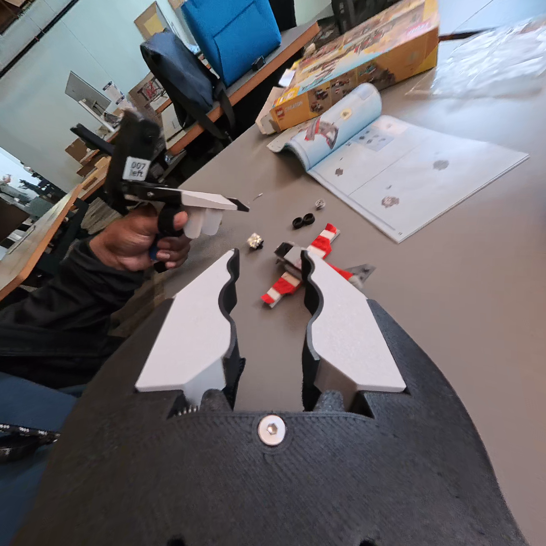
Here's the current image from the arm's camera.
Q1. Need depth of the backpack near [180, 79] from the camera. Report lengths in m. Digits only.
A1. 0.833

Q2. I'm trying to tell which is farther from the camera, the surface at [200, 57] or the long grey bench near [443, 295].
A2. surface at [200, 57]

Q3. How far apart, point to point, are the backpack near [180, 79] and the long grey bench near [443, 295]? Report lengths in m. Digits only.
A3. 1.082

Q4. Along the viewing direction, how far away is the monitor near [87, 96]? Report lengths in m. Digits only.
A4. 2.935

